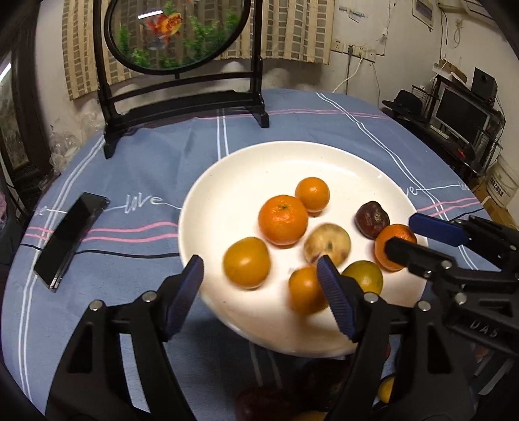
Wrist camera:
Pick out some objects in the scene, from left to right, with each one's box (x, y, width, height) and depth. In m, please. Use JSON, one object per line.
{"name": "white plate", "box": [178, 141, 247, 216], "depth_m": 0.208}
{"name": "beige round fruit", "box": [223, 237, 48, 52], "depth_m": 0.136}
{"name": "orange fruit", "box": [258, 195, 50, 51], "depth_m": 0.164}
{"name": "orange fruit", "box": [288, 266, 40, 50], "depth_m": 0.120}
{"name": "orange fruit", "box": [295, 177, 35, 36], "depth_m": 0.190}
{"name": "beige round fruit", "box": [304, 223, 47, 43], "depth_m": 0.156}
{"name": "beige round fruit", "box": [342, 260, 41, 35], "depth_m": 0.125}
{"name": "dark purple fruit", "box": [355, 201, 35, 39], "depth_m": 0.183}
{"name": "black hat", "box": [382, 90, 41, 25], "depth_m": 0.840}

